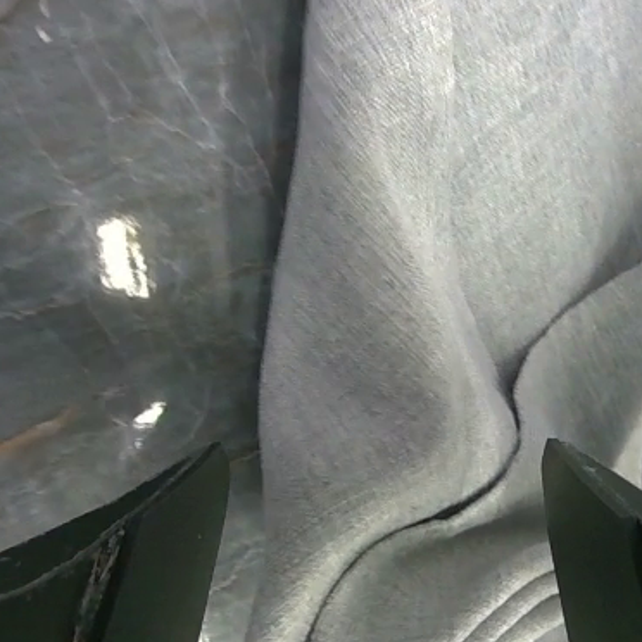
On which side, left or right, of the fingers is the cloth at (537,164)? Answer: My answer: right.
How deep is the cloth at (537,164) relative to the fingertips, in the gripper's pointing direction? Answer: 0.13 m in the pointing direction.
